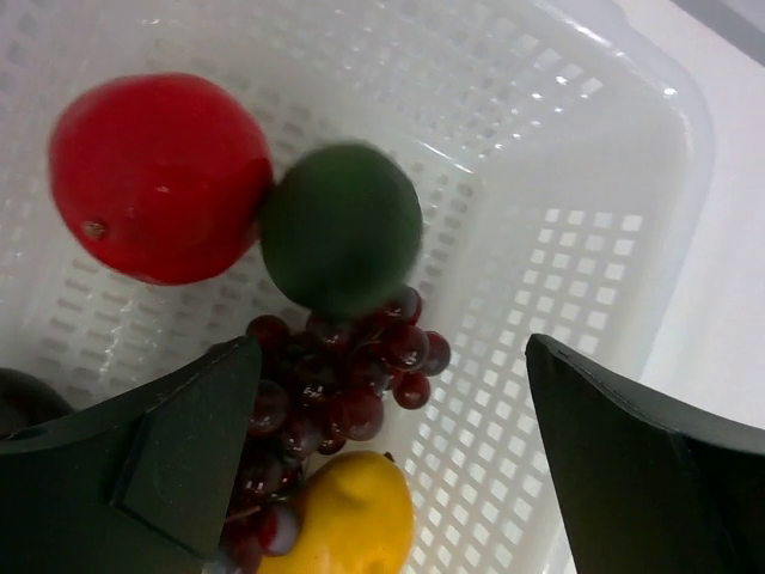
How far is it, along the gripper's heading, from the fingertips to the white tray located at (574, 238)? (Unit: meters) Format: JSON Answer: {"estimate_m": 0.066}
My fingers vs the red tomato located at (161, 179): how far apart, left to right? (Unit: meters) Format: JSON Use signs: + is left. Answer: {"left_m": 0.072}
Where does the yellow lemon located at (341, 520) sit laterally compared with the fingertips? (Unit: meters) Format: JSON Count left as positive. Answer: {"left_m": 0.020}
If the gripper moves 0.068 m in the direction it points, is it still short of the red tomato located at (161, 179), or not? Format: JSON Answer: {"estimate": false}
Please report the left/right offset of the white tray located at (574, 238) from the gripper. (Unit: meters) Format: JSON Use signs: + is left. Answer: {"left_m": -0.079}
